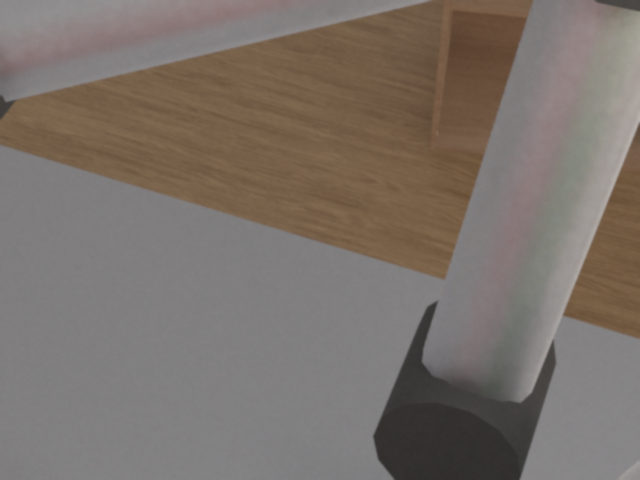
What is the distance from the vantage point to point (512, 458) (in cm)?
86.7

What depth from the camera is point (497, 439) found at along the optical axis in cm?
86.1

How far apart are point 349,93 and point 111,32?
5.967 ft

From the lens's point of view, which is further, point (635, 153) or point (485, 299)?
point (635, 153)

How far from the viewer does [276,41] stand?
8.809ft

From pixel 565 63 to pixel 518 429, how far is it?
0.789 feet

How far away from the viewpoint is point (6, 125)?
249.9 centimetres

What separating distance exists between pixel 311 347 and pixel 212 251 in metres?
0.125

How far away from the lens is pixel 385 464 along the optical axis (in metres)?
0.904

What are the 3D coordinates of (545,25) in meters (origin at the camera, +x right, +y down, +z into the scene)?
(0.099, -0.094, 0.711)

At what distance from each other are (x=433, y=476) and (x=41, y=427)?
0.325 meters

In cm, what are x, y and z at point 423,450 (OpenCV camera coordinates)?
(5.7, 11.5, 88.6)

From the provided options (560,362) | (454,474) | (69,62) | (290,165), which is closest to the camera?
(69,62)

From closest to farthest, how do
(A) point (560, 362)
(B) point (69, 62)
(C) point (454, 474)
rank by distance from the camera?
(B) point (69, 62) < (C) point (454, 474) < (A) point (560, 362)

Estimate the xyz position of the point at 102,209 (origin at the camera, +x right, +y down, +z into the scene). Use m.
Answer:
(-0.171, -0.024, 1.269)

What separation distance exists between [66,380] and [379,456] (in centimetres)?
31.6

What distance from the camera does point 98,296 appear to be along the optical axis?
3.930ft

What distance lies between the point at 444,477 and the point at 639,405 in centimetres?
28.6

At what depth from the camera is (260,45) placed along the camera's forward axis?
2675 mm

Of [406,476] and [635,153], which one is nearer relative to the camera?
[406,476]

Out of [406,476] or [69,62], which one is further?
[406,476]

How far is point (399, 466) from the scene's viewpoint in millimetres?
901

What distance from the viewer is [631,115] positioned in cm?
73.4
